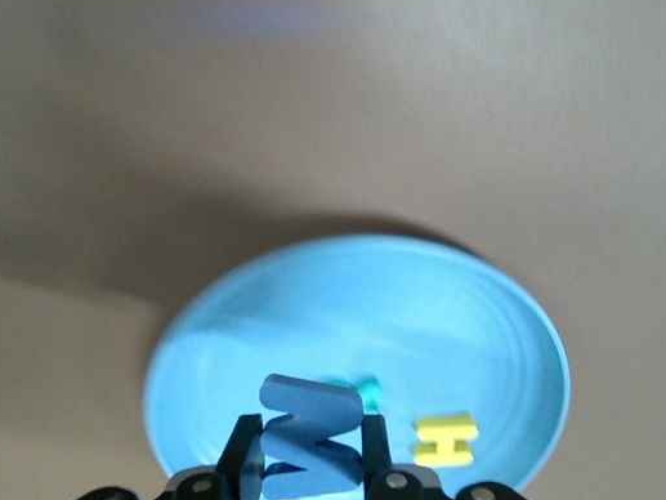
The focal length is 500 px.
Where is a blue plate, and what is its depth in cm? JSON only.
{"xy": [411, 313], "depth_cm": 23.0}
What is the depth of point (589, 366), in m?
0.258
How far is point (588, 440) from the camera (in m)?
0.284
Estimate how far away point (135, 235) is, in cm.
20.8
